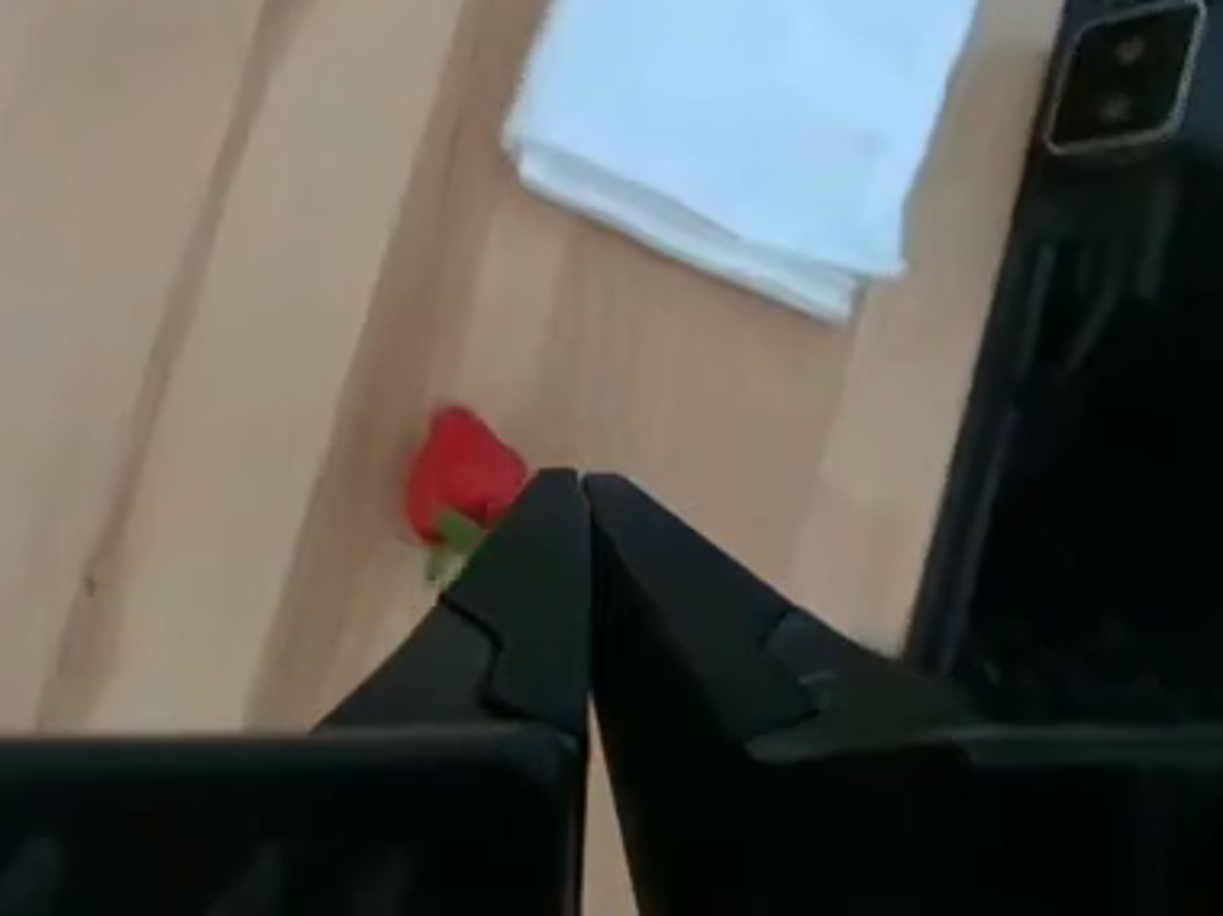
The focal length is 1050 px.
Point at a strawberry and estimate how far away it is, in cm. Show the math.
Pixel: (463, 472)
Endpoints: (416, 533), (492, 430)
Apparent size = √((492 - 416)² + (533 - 430)²) = 128 px
Physical size ≈ 3.1 cm
Depth = focal length · physical size / apparent size = 1050 · 3.1 / 128 = 25.4 cm
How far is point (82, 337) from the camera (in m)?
0.247
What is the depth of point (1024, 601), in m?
0.322
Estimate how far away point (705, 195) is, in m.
0.282
